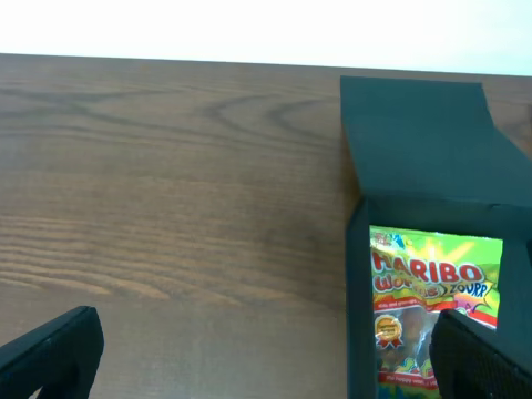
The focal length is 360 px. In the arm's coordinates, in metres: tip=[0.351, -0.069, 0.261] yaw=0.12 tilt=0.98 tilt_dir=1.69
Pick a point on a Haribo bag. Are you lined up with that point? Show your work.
Haribo bag: pixel (435, 267)
Where the gripper would land if lowered vertically: (258, 384)
Gap right in the image ≈ 0.172 m
Gap up in the image ≈ 0.103 m
Image right, in the arm's axes = (cos(yaw), sin(yaw)) = (cos(0.12), sin(0.12)) = (0.993, 0.120)
Image up, in the arm's axes = (-sin(yaw), cos(yaw)) = (-0.120, 0.993)
Move = gap right × image right + gap up × image up = 0.172 × (0.993, 0.120) + 0.103 × (-0.120, 0.993) = (0.158, 0.123) m
Goal = tip + move = (0.351, -0.069) + (0.158, 0.123) = (0.509, 0.054) m
Distance to move = √(0.158² + 0.123²) = 0.200 m
Lined up (within 0.02 m)? 0.200 ≥ 0.02, so no
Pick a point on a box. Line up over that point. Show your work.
Box: pixel (450, 181)
Where the gripper would land if lowered vertically: (258, 384)
Gap right in the image ≈ 0.182 m
Gap up in the image ≈ 0.173 m
Image right, in the arm's axes = (cos(yaw), sin(yaw)) = (cos(0.12), sin(0.12)) = (0.993, 0.120)
Image up, in the arm's axes = (-sin(yaw), cos(yaw)) = (-0.120, 0.993)
Move = gap right × image right + gap up × image up = 0.182 × (0.993, 0.120) + 0.173 × (-0.120, 0.993) = (0.160, 0.194) m
Goal = tip + move = (0.351, -0.069) + (0.160, 0.194) = (0.511, 0.125) m
Distance to move = √(0.160² + 0.194²) = 0.251 m
Already lined up (within 0.02 m)? 0.251 ≥ 0.02, so no
